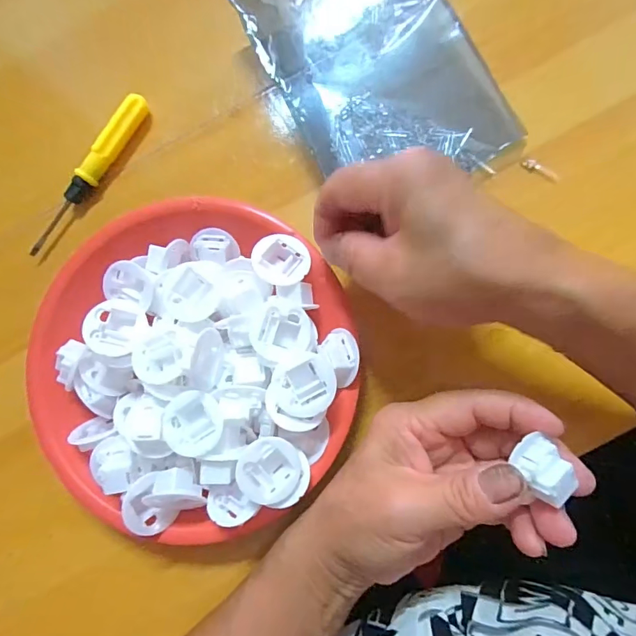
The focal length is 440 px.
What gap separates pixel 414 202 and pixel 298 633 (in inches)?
8.48

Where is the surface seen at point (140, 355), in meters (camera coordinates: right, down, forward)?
(-0.096, 0.020, 0.238)

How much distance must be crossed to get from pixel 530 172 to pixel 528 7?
0.390 ft

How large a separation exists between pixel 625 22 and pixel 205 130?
0.929 ft

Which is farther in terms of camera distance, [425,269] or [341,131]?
[341,131]

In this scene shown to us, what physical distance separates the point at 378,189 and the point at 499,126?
137mm

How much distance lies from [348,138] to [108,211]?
172mm

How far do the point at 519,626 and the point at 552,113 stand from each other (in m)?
0.297

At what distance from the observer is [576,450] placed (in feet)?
0.869

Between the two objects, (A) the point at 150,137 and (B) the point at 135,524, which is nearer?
(B) the point at 135,524

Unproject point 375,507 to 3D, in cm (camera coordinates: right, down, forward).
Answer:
(2.6, 8.4, 19.5)

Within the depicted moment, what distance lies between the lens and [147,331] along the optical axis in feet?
0.801

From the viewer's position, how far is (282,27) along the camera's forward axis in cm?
27.4

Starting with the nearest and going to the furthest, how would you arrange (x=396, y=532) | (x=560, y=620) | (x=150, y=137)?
(x=396, y=532), (x=560, y=620), (x=150, y=137)

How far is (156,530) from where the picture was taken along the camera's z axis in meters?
0.243

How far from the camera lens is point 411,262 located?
0.179 metres

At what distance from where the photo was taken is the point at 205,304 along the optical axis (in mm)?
247

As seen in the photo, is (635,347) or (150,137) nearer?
(635,347)

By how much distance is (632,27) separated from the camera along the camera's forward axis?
0.929ft

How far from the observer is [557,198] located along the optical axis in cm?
27.7

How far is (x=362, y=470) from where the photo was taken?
20.8 centimetres

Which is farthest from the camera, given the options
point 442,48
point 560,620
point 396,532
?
point 442,48

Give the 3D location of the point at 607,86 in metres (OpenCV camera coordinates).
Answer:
(0.184, -0.147, 0.281)
